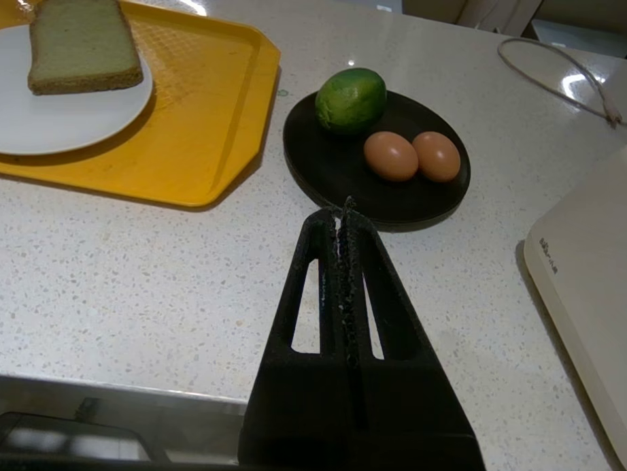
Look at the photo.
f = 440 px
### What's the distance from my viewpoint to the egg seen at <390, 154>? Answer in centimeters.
Around 42.9 cm

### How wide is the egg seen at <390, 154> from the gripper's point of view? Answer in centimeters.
Around 5.8 cm

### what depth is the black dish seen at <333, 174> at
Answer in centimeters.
Around 44.7 cm

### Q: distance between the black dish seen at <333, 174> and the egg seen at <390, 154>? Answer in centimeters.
Around 6.0 cm

